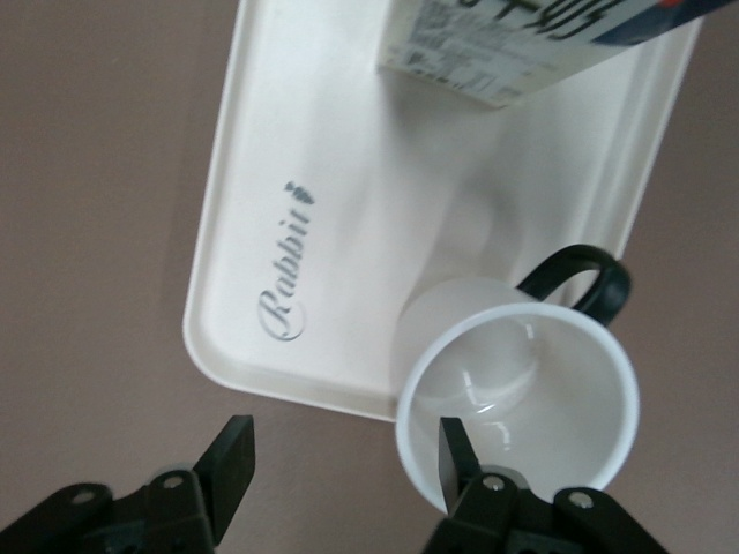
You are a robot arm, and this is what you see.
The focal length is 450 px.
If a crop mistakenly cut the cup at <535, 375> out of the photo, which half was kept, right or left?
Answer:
left
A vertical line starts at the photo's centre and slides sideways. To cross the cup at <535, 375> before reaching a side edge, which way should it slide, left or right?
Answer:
right
